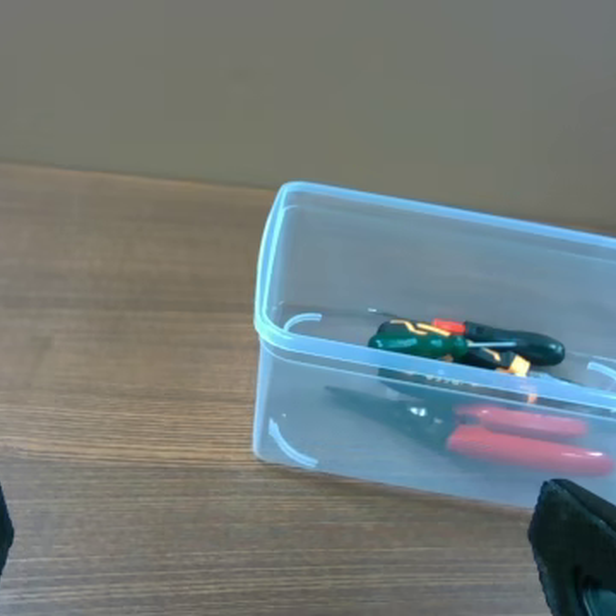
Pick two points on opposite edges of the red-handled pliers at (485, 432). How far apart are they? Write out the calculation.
Physical size ~ 12.3 cm
Edges: (358, 413), (603, 451)
Apparent size = sqrt((603 - 358)**2 + (451 - 413)**2) = 248 px
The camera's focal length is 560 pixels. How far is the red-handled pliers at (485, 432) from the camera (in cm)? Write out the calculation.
Depth = focal length * physical size / apparent size = 560 * 12.3 / 248 = 27.8 cm
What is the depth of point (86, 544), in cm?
25.2
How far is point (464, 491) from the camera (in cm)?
30.3
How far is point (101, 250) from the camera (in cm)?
46.1
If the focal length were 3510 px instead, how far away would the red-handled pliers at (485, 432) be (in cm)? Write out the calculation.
Depth = focal length * physical size / apparent size = 3510 * 12.3 / 248 = 174.1 cm
